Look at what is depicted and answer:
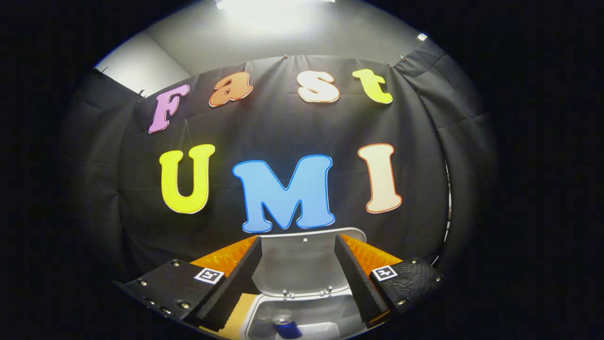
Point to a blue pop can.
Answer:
[287,328]

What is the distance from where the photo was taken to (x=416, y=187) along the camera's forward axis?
50.2 cm

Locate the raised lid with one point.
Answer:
(302, 264)

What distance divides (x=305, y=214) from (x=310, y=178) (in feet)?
0.458

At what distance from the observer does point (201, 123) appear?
500 mm

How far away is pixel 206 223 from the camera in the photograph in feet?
1.506

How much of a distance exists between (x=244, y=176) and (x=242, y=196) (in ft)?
0.254

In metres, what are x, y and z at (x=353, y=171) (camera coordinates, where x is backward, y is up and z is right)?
(-0.515, 0.009, 0.189)

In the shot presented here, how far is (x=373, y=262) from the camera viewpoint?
0.085 meters

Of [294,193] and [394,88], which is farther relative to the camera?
[394,88]

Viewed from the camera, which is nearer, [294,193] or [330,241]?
[330,241]

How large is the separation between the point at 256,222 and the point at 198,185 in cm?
26.6

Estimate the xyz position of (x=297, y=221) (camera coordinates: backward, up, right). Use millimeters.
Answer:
(-489, -181, -8)

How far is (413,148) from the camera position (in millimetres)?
521

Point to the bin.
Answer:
(330, 316)

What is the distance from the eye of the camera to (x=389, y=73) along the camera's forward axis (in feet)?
1.899

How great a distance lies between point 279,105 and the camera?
536 mm

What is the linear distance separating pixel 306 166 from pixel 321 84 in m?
0.432

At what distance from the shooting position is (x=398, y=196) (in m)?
0.508
